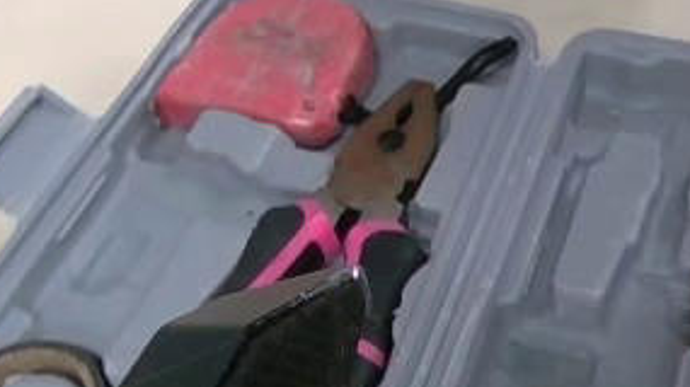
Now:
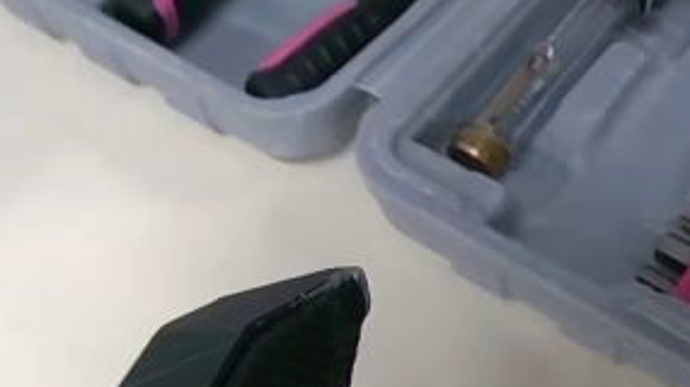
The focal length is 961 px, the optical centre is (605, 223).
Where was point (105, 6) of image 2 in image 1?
out of view
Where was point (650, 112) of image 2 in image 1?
out of view
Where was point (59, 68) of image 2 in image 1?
out of view
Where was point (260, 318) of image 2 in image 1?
on the gripper
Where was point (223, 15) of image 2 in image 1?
out of view
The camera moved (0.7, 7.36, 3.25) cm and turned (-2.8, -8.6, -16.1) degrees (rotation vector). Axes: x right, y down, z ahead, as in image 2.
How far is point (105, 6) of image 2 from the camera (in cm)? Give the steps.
In image 1: out of view, so can't triangulate
Depth ≈ 21.1 cm
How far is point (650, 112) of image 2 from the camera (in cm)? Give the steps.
In image 1: out of view, so can't triangulate
Depth ≈ 20.9 cm
